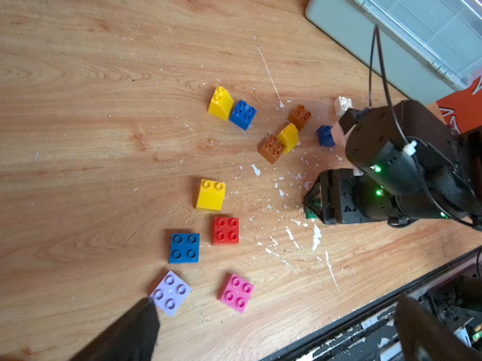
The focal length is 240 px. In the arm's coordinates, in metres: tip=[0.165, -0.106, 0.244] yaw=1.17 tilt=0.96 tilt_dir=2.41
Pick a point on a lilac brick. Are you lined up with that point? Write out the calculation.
Lilac brick: at (170, 292)
Where the gripper would land if lowered straight down: (192, 293)
Offset right in the picture ≈ -0.026 m
Offset up in the picture ≈ 0.002 m
Picture right, in the arm's axes = (cos(yaw), sin(yaw)) = (cos(1.17), sin(1.17)) = (0.390, 0.921)
Picture up, in the arm's axes = (-sin(yaw), cos(yaw)) = (-0.921, 0.390)
Move = offset right × picture right + offset up × picture up = -0.026 × (0.390, 0.921) + 0.002 × (-0.921, 0.390) = (-0.012, -0.023) m
Target = tip + move = (0.165, -0.106) + (-0.012, -0.023) = (0.153, -0.129) m
Length of the move = √((-0.012)² + (-0.023)²) = 0.026 m
Lined up (within 0.02 m)? 0.026 ≥ 0.02, so no
